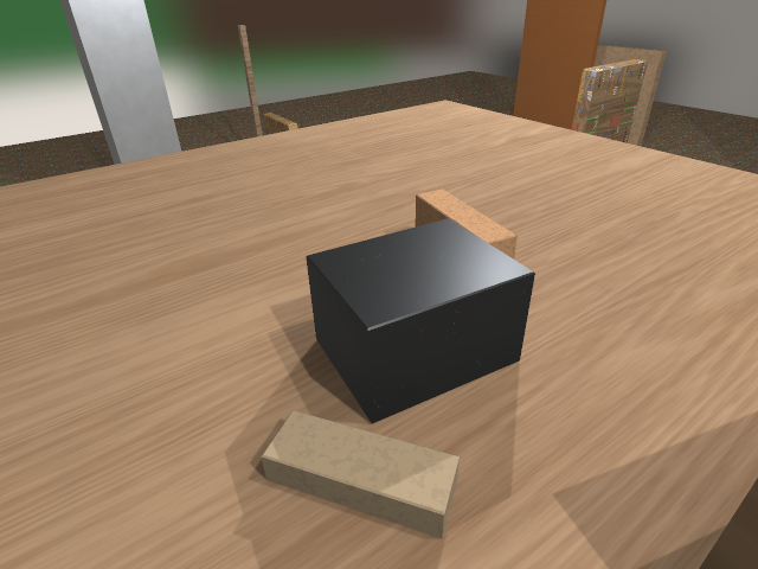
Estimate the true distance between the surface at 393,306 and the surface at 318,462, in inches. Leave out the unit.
3

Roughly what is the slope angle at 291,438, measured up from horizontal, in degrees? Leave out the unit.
0

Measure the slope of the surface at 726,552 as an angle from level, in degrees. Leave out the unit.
90

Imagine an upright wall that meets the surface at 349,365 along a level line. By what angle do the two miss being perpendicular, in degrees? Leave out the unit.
90

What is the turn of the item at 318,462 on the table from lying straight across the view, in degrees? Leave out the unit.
20

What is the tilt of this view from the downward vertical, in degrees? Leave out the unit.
57

